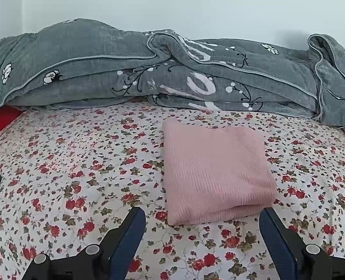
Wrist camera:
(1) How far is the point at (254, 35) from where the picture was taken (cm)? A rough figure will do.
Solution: About 79 cm
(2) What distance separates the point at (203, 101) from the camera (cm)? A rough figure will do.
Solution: About 63 cm
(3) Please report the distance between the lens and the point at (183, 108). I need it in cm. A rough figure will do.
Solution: About 64 cm
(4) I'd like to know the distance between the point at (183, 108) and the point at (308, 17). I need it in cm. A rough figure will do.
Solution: About 84 cm
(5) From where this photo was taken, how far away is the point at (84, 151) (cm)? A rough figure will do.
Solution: About 45 cm
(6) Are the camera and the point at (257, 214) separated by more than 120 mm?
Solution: Yes
